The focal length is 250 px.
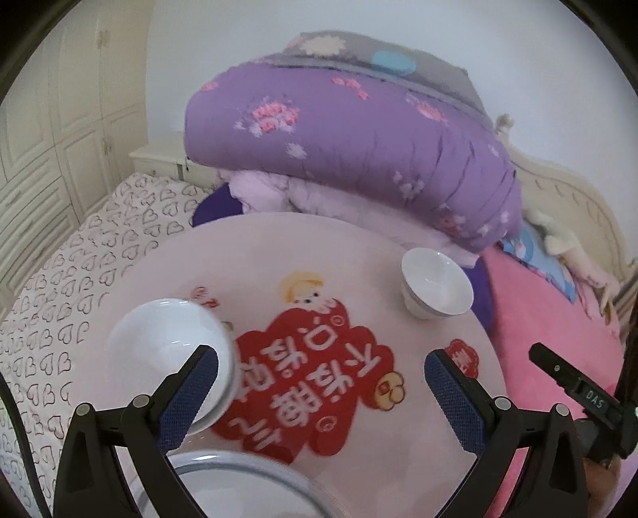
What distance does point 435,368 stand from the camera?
10.0 cm

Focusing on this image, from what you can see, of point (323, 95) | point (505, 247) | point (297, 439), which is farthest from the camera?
point (505, 247)

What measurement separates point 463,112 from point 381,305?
29.04 inches

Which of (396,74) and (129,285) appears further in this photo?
(396,74)

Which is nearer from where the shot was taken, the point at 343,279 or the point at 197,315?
the point at 197,315

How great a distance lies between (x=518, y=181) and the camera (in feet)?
1.63

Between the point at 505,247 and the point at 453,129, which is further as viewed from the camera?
the point at 505,247

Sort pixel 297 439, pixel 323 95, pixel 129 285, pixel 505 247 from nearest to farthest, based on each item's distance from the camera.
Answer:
pixel 297 439
pixel 129 285
pixel 323 95
pixel 505 247

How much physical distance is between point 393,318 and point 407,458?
183 millimetres

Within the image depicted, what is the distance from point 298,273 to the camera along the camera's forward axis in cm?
34.8

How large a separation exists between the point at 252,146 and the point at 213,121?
0.14m

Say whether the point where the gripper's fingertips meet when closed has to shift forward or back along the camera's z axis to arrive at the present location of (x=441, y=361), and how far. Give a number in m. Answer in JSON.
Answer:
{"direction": "back", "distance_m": 0.034}

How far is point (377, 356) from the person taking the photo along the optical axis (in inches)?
11.29

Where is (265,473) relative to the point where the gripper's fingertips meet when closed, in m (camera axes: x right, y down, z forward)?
(-0.046, 0.121, 0.033)

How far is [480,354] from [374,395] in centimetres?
19.1

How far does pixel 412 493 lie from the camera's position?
17.9 centimetres

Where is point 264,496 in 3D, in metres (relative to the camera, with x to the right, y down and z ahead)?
(-0.047, 0.178, 0.154)

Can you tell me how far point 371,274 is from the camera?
0.38 metres

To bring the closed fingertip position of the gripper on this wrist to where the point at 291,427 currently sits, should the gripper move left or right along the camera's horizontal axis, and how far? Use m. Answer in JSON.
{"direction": "left", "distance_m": 0.028}

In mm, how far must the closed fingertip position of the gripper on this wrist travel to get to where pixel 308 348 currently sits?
151

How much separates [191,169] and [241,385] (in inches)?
45.30

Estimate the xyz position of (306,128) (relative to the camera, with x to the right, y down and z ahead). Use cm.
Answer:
(-3.4, -35.0, 49.8)

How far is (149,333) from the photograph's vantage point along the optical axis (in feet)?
0.69

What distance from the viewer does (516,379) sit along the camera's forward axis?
47.3cm

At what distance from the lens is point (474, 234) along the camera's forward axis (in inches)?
22.22

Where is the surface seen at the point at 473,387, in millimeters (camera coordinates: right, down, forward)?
(56, 38, 76)

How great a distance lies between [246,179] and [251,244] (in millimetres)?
362
